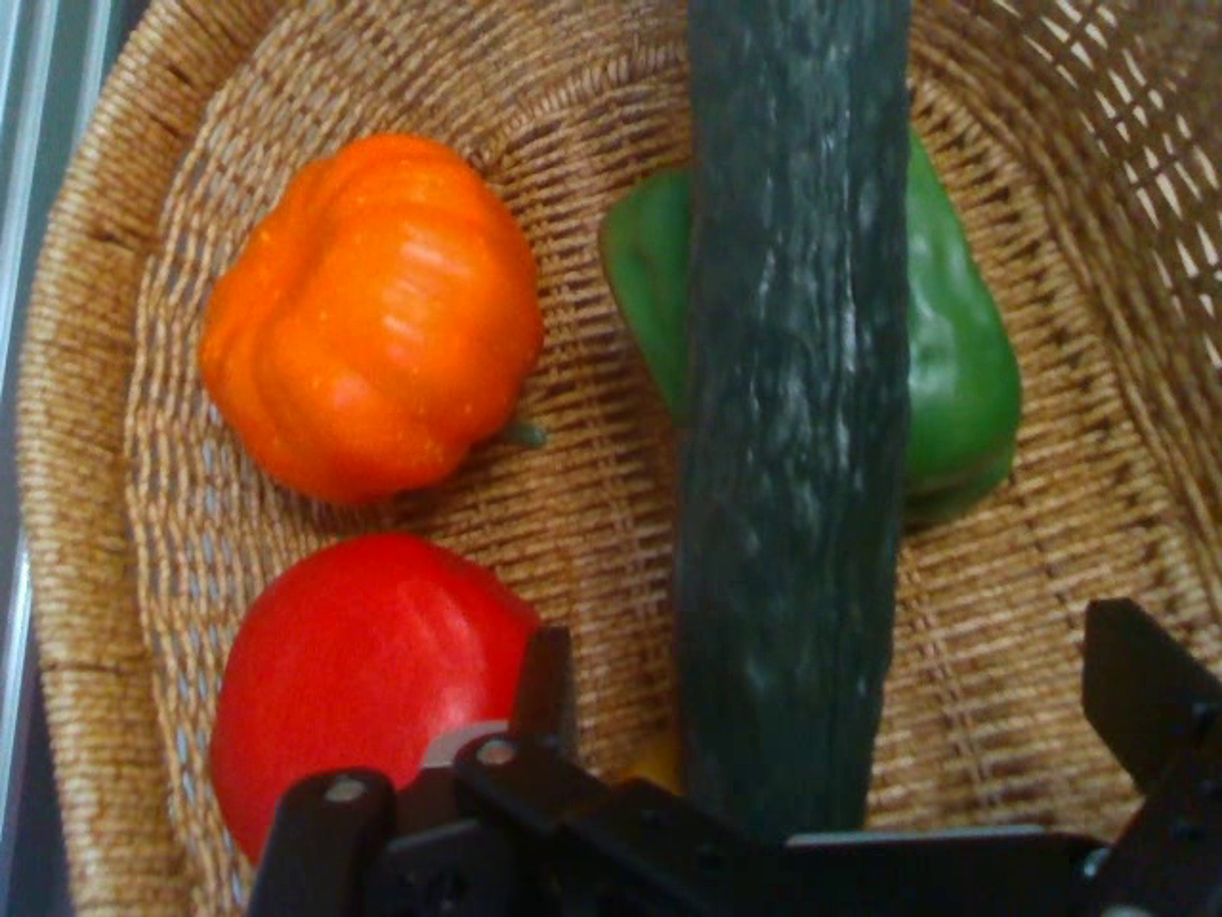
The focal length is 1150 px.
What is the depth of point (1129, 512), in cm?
23.6
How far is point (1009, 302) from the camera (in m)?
0.25
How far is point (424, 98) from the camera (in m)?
0.29
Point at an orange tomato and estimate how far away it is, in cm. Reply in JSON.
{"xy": [363, 316], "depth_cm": 22.3}
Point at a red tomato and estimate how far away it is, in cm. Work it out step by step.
Location: (354, 669)
Edges: (211, 746), (511, 592)
Size in the image = sqrt((511 - 211)**2 + (746 - 592)**2) = 337 px
Physical size ~ 6.2 cm
Distance = focal length * physical size / size in the image = 1150 * 6.2 / 337 = 21.2 cm
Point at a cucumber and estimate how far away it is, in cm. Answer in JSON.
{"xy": [791, 438], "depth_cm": 16.9}
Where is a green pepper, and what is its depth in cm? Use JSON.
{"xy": [965, 363], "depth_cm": 20.1}
